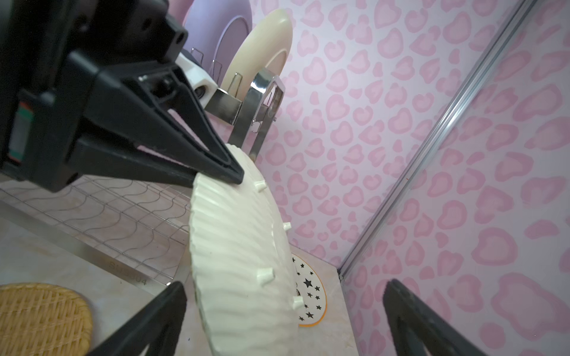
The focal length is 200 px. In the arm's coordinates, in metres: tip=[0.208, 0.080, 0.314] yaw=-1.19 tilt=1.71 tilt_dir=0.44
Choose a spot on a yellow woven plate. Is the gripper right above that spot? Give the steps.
Yellow woven plate: at (46, 323)
Going straight down, the gripper lands at: (265, 325)
Error right in the image ≈ -0.211 m
Error up in the image ≈ 0.118 m
Image right, in the arm's axes = (cos(yaw), sin(yaw)) = (cos(-1.19), sin(-1.19)) = (0.372, -0.928)
Image up, in the arm's axes = (-sin(yaw), cos(yaw)) = (0.928, 0.372)
Move = error right · image right + error up · image up = -0.211 · (0.372, -0.928) + 0.118 · (0.928, 0.372) = (0.031, 0.240) m
New position = tip + move = (0.208, 0.080) + (0.031, 0.240) = (0.239, 0.320) m
Distance to move = √(0.031² + 0.240²) = 0.242 m
Lined up (within 0.02 m)? 0.242 ≥ 0.02, so no
